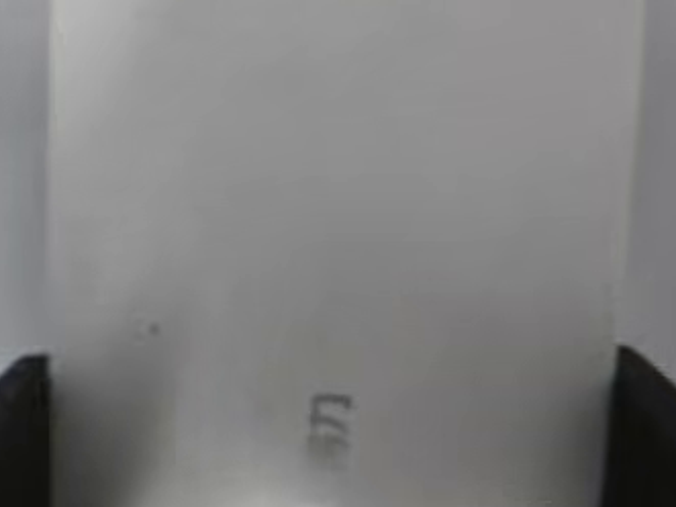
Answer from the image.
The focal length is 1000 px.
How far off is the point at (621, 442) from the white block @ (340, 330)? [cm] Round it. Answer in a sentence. Measured in 3D, the distance from the white block @ (340, 330) to the point at (621, 442) is 3 centimeters.
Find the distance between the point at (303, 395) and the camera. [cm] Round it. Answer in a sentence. The z-distance from the camera to the point at (303, 395) is 10 centimeters.
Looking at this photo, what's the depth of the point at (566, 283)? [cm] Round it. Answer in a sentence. The point at (566, 283) appears at a camera distance of 10 centimeters.
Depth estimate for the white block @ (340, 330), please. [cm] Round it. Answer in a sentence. The scene depth at the white block @ (340, 330) is 10 centimeters.
